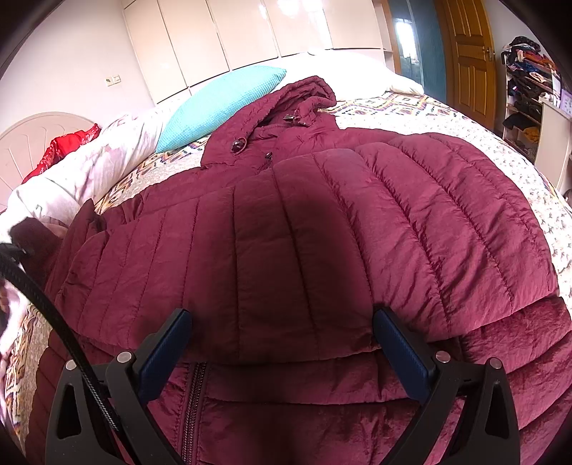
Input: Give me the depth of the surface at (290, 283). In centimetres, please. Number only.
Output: 11.3
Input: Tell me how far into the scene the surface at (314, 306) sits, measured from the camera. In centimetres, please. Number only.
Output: 10.3
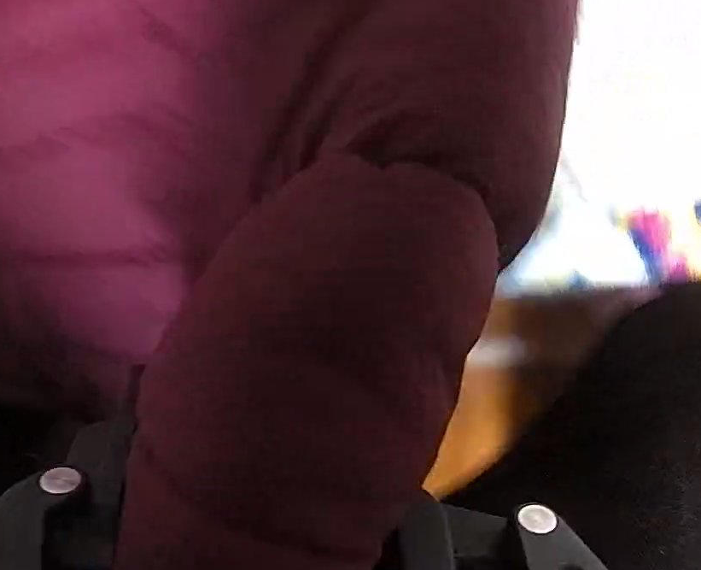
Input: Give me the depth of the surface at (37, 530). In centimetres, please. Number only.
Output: 5.6
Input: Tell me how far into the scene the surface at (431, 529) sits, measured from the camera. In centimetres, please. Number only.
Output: 7.1
